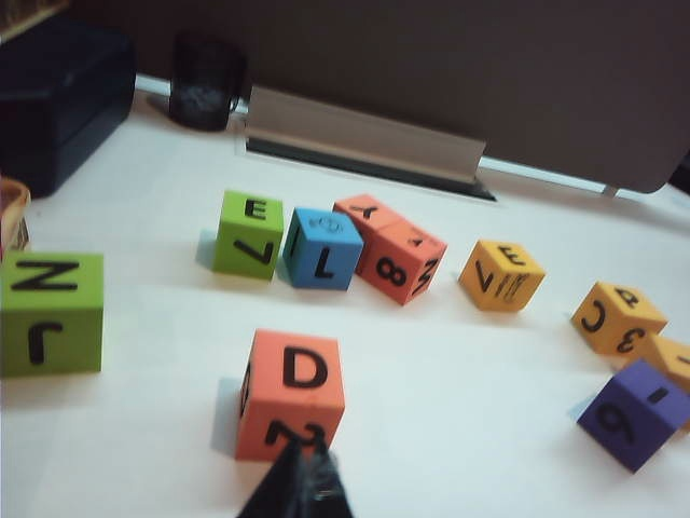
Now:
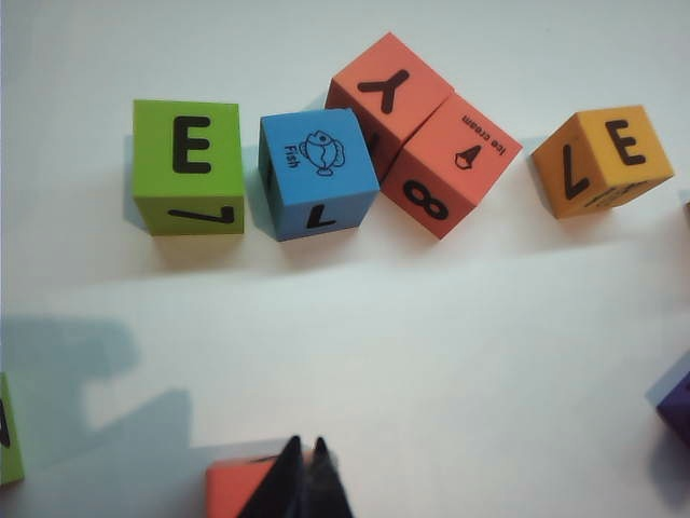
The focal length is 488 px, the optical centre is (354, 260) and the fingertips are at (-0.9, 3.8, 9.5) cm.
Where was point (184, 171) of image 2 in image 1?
[250, 216]
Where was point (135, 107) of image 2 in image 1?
[225, 194]
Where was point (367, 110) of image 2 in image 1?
[355, 216]
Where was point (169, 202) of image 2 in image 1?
[239, 230]
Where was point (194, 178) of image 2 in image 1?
[256, 220]
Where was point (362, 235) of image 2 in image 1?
[349, 296]
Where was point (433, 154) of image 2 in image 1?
[395, 237]
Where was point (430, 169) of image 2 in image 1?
[394, 244]
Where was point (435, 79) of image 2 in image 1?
[393, 213]
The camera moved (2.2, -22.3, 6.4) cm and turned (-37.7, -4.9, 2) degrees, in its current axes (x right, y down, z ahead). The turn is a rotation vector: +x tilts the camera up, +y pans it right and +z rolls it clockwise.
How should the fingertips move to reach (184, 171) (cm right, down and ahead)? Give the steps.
Match in image 1: (250, 216)
Lens distortion: small
Without the rotation = (250, 216) rotated by (37.7, 4.9, -2) degrees = (257, -183)
Shift in y = -183 − 171 = -354 px
Pixels from centre = -183 − 260 = -443 px
Depth = (focal length × move down − pixels from centre × move ahead) / shift = (488 × (-22.3) − (-443) × 6.4) / (-354) = (-10882.4 − (-2835.2)) / (-354) = -8047.2 / (-354) = 22.7 cm
Right of the camera = (x − centre x) × depth / focal length = (184 − 354) × 22.7 / 488 = -7.9 cm
Down from the camera = (y − centre y) × depth / focal length = (171 − 260) × 22.7 / 488 = -4.1 cm
Offset = (right, down, depth) − fingertips = (-7.9, -4.1, 22.7) − (-0.9, 3.8, 9.5) = (-7.0, -7.9, 13.2) cm
Between the fingers? no
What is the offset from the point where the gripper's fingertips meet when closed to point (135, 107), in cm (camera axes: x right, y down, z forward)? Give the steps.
Match in image 1: (225, 194)
Lens distortion: small
Without the rotation = (225, 194) rotated by (37.7, 4.9, -2) degrees = (218, -220)
Shift in y = -220 − 107 = -327 px
Pixels from centre = -220 − 260 = -480 px
Depth = (focal length × move down − pixels from centre × move ahead) / shift = (488 × (-22.3) − (-480) × 6.4) / (-327) = (-10882.4 − (-3072)) / (-327) = -7810.4 / (-327) = 23.9 cm
Right of the camera ≈ -10.6 cm
Down from the camera ≈ -7.4 cm
Offset = (right, down, depth) − fingertips = (-10.6, -7.4, 23.9) − (-0.9, 3.8, 9.5) = (-9.7, -11.2, 14.4) cm
Between the fingers? no
